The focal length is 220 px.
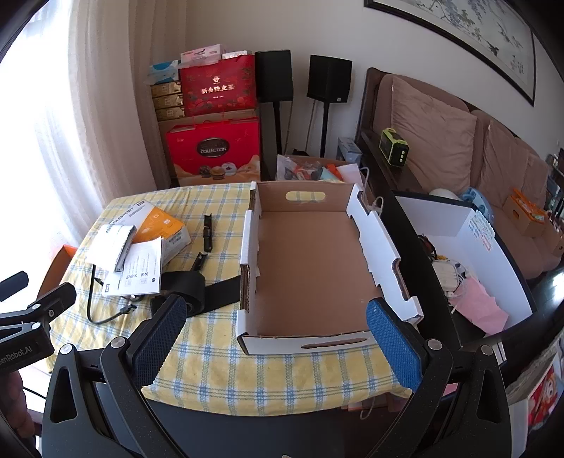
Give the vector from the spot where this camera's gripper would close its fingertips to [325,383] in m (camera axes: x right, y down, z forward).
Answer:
(0.049, 0.117, 0.052)

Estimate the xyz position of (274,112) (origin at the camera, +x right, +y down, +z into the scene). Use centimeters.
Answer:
(-0.7, -54.1, 85.4)

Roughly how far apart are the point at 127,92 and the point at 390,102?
1.04 metres

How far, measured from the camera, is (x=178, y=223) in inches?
12.01

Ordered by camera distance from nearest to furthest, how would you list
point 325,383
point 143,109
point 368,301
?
point 325,383 < point 368,301 < point 143,109

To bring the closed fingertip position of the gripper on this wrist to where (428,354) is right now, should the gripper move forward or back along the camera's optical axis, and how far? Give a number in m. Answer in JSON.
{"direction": "back", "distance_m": 0.074}

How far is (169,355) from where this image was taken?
198 millimetres

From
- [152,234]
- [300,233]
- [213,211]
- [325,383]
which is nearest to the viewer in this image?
[325,383]

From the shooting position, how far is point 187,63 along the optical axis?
551mm

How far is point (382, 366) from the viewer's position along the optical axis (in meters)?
0.19

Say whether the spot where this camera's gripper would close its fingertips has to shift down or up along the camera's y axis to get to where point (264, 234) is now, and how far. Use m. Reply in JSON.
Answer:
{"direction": "up", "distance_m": 0.037}

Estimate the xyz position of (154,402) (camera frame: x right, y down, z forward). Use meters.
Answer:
(-0.142, 0.196, 0.165)

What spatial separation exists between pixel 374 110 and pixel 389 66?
29.2 centimetres

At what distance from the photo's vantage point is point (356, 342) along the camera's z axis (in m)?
0.21

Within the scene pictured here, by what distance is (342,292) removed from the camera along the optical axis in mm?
268

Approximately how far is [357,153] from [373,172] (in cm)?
22.5

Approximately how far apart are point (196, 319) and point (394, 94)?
1083 mm

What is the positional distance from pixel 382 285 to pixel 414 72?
1231 millimetres

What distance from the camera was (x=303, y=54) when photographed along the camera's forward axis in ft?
2.45

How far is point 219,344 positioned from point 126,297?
15.9 cm

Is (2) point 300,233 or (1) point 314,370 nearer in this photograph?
(1) point 314,370

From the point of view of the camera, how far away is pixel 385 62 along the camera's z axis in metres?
0.76

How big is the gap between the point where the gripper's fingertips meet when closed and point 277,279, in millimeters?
154

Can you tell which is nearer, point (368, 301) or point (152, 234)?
point (368, 301)

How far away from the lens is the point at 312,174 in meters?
0.78

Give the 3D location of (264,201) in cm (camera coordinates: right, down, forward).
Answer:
(-2.0, -5.6, 36.9)

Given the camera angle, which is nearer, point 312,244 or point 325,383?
point 325,383
